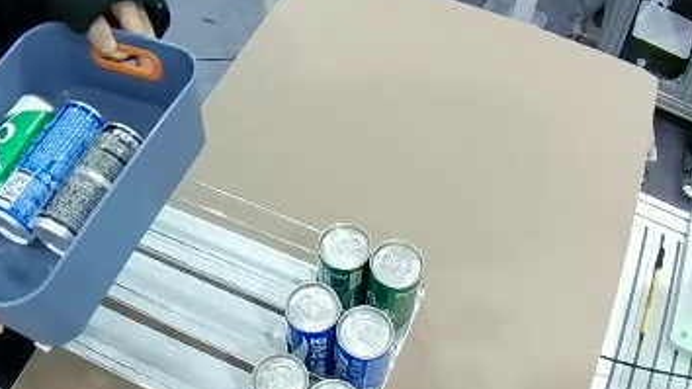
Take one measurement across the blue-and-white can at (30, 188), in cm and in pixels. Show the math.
Actual size: about 14.1 cm
Edge pixels: (1, 234), (84, 104)
Size in the image = sqrt((84 - 1)^2 + (234 - 104)^2) = 154 px
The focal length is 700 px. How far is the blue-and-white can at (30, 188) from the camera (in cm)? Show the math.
Depth = focal length * actual size / size in the image = 700 * 14.1 / 154 = 64.1 cm
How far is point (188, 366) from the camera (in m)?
0.765
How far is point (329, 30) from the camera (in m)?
1.005
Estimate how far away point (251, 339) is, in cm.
77.6
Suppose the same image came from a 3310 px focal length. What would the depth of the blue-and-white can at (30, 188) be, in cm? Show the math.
Depth = focal length * actual size / size in the image = 3310 * 14.1 / 154 = 303.1 cm
